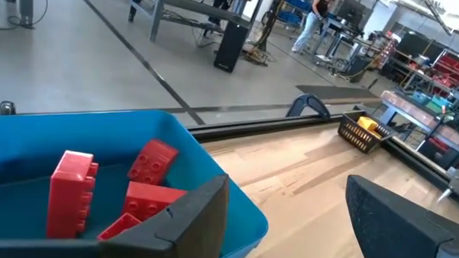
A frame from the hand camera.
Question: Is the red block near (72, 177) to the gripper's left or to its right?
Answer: left

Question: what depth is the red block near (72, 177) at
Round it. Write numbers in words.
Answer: nineteen centimetres

